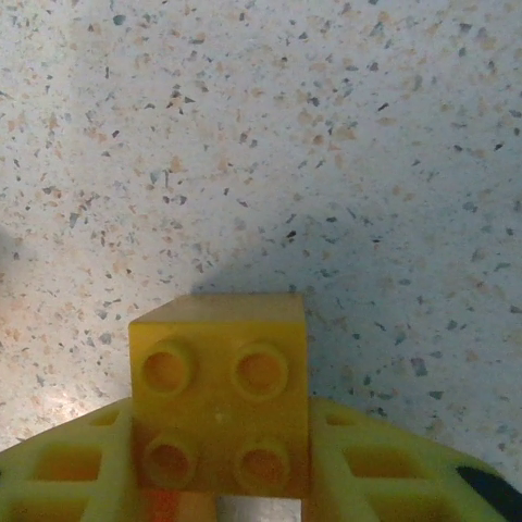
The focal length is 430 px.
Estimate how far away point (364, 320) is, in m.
0.106
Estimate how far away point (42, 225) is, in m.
0.126
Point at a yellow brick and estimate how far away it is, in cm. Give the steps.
Pixel: (219, 361)
Opposite edges: (134, 398), (307, 395)
Apparent size = √((307 - 134)² + (398 - 395)²) = 173 px
True size ≈ 3.1 cm
Depth = focal length × true size / apparent size = 430 × 3.1 / 173 = 7.7 cm
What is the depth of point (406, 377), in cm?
10.4
